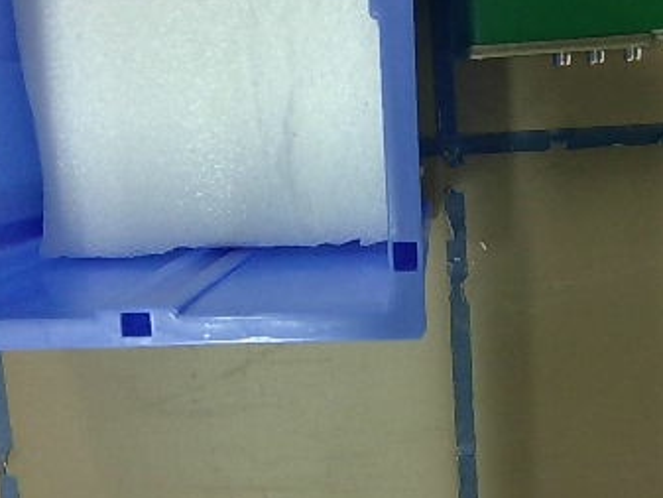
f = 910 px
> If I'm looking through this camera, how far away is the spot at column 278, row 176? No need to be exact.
Close to 42 centimetres.
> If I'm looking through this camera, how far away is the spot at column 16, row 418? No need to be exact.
Close to 49 centimetres.
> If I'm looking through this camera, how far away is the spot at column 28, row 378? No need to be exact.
Close to 48 centimetres.
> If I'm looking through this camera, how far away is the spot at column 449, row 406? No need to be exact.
Close to 46 centimetres.
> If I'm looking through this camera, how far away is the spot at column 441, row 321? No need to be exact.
Close to 45 centimetres.
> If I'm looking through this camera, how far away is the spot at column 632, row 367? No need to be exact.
Close to 45 centimetres.
